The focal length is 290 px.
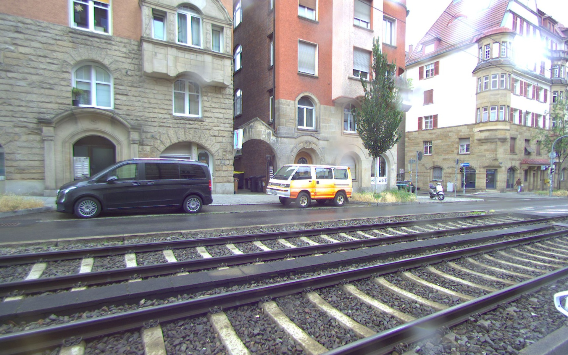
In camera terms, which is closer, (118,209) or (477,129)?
(118,209)

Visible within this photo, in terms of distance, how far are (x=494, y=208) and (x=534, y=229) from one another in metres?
5.13

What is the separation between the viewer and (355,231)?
8.16 meters

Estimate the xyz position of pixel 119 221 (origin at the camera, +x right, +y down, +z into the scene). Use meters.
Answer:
(-5.35, 1.30, 9.32)

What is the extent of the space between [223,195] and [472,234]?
11.0 meters

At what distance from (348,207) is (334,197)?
0.92 meters

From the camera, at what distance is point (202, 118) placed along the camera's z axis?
15.4 m

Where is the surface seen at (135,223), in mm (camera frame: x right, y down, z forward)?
(-5004, 1401, 9684)

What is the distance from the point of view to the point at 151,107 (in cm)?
1411

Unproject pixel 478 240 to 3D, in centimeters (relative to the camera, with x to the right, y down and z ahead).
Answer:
(488, 148, 741)

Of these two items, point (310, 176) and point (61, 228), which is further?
point (310, 176)

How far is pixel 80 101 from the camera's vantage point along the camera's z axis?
13270 mm

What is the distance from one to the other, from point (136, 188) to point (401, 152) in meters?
43.2

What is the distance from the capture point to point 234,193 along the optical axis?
15.8 meters

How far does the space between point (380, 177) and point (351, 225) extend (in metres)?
15.7

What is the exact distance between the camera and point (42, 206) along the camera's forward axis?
32.0 feet

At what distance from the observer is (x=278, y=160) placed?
17912mm

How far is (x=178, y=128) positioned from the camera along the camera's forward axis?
14.8 metres

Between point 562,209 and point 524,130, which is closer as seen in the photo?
point 562,209

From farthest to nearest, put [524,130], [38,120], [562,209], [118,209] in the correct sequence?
[524,130]
[562,209]
[38,120]
[118,209]

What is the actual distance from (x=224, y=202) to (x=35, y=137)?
802 cm

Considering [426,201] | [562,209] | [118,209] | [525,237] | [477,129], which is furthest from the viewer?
[477,129]

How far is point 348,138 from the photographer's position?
20.8 m
